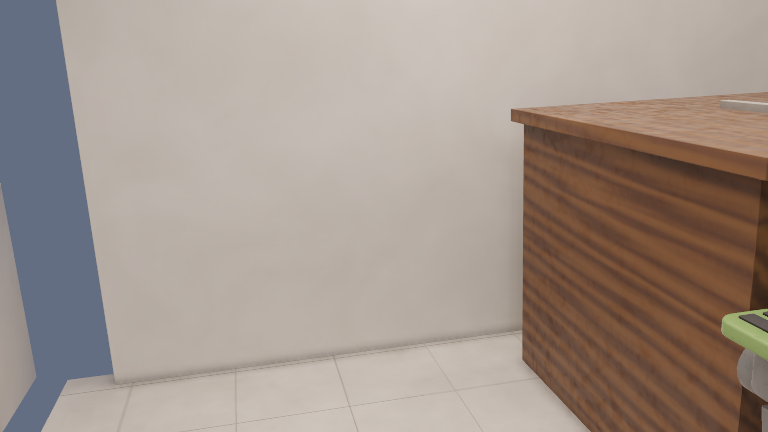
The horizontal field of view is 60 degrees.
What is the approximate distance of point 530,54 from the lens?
2018mm

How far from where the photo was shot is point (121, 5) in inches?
68.87

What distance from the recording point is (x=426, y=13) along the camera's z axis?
1.923 m

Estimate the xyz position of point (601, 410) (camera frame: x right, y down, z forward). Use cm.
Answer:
(51.2, 45.7, 156.9)

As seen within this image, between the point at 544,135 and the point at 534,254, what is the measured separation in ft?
1.122

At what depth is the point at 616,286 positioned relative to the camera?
57.19 inches

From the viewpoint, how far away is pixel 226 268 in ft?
6.458

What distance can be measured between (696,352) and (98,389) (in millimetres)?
1612

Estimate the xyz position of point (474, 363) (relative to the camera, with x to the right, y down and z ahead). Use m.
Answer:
(0.273, 0.445, 2.012)

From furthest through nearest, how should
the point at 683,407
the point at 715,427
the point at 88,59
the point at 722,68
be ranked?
the point at 722,68 > the point at 88,59 > the point at 683,407 > the point at 715,427

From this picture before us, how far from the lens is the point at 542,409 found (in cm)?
174.3

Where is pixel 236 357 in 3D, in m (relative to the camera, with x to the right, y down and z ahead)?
(-0.450, 0.432, 2.038)

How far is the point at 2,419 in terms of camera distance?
1.756 metres

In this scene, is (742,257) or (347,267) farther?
(347,267)

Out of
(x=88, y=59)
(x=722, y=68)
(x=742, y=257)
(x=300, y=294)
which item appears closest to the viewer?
(x=742, y=257)

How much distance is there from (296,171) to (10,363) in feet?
3.125

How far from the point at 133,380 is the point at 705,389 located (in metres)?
1.550

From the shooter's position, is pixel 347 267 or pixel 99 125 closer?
pixel 99 125

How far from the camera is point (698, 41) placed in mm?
2127

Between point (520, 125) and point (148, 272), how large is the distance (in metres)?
1.195

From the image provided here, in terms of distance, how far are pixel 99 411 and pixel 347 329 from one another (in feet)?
2.425

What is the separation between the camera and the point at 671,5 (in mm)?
2080
